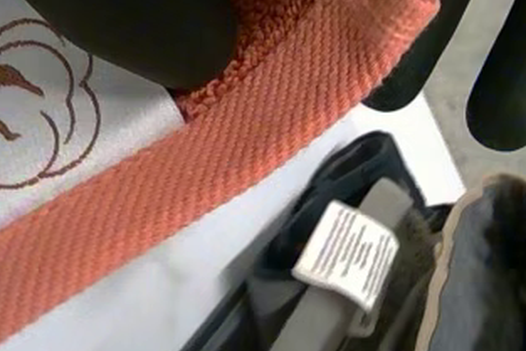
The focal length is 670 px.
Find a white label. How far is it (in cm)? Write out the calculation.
Pixel: (350, 252)
Edge pixels: (311, 236), (386, 273)
Apparent size = √((386 - 311)² + (273 - 236)²) = 84 px
Physical size ≈ 3.0 cm
Depth = focal length · physical size / apparent size = 670 · 3.0 / 84 = 23.9 cm
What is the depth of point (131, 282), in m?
0.227
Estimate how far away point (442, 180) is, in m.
0.560
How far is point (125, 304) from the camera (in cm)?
22.1
